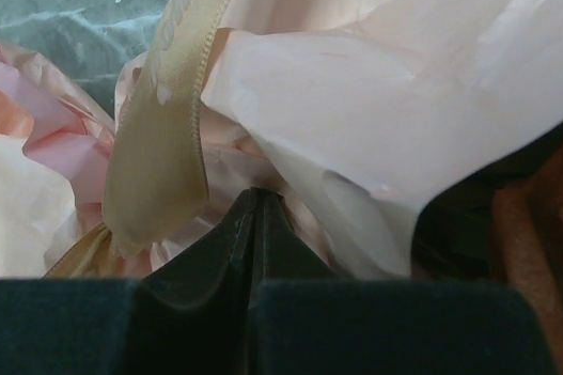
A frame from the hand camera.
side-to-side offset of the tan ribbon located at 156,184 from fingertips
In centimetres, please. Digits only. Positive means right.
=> -2.7
